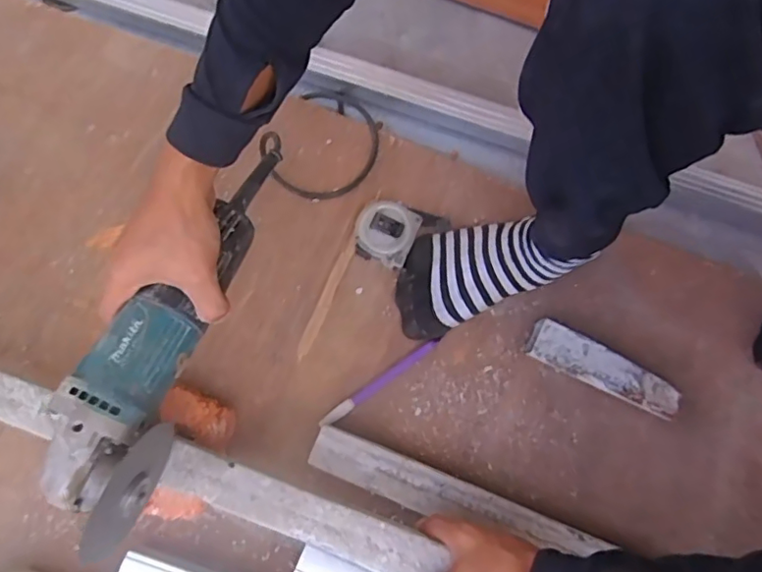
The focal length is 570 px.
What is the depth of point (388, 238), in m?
0.578
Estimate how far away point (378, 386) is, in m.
0.561
